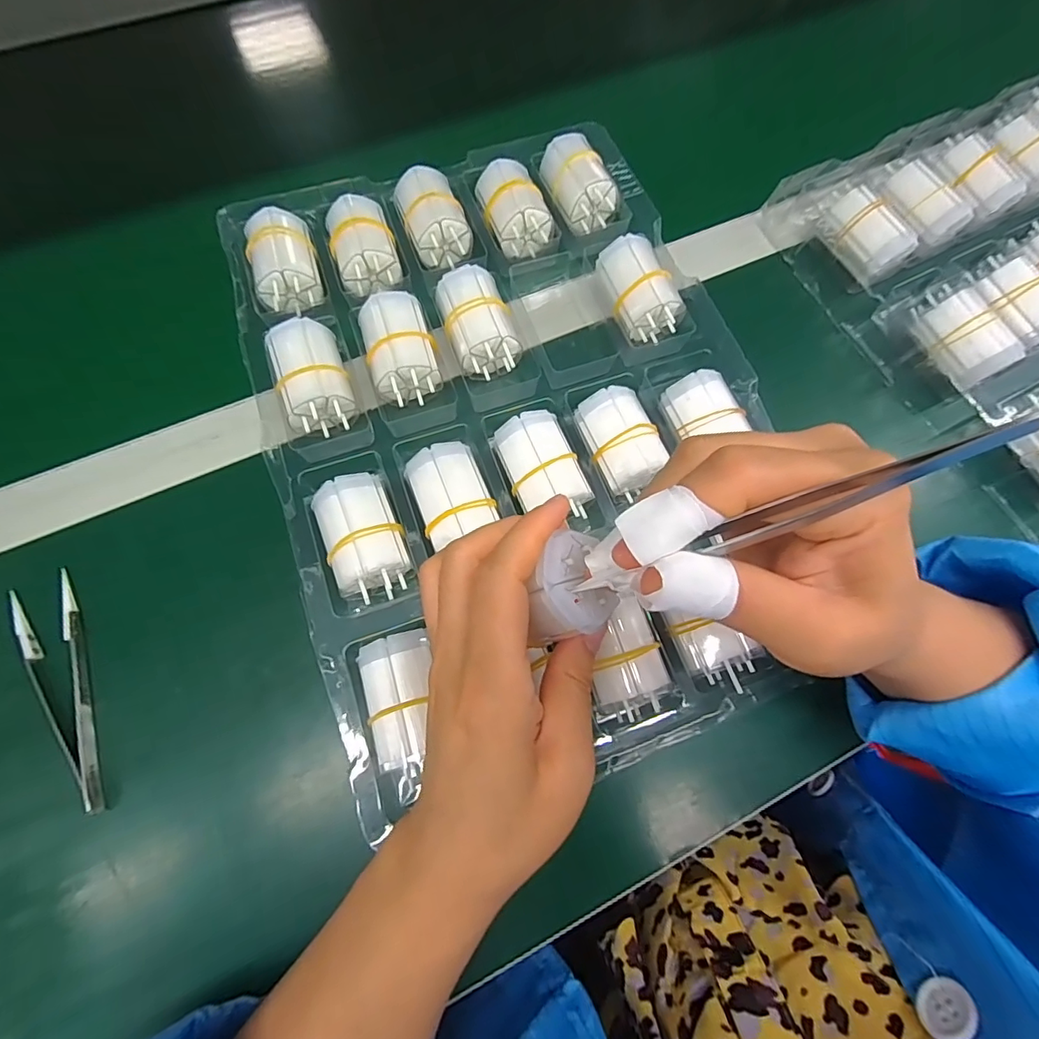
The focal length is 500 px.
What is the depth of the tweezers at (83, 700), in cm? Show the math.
Opposite edges: (60, 571), (105, 803)
Real size across the view: about 12.0 cm
Apparent size = sqrt((105 - 60)^2 + (803 - 571)^2) = 236 px
Depth = focal length * real size / apparent size = 500 * 12.0 / 236 = 25.4 cm
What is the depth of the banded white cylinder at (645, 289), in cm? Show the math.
Opposite edges: (614, 239), (658, 341)
Real size across the view: about 7.2 cm
Apparent size = sqrt((658 - 614)^2 + (341 - 239)^2) = 111 px
Depth = focal length * real size / apparent size = 500 * 7.2 / 111 = 32.4 cm
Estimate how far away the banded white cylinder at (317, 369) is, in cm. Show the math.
Opposite edges: (289, 319), (328, 436)
Real size across the view: about 7.2 cm
Apparent size = sqrt((328 - 289)^2 + (436 - 319)^2) = 123 px
Depth = focal length * real size / apparent size = 500 * 7.2 / 123 = 29.3 cm
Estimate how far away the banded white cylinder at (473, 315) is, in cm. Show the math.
Opposite edges: (455, 268), (500, 373)
Real size across the view: about 7.1 cm
Apparent size = sqrt((500 - 455)^2 + (373 - 268)^2) = 114 px
Depth = focal length * real size / apparent size = 500 * 7.1 / 114 = 31.1 cm
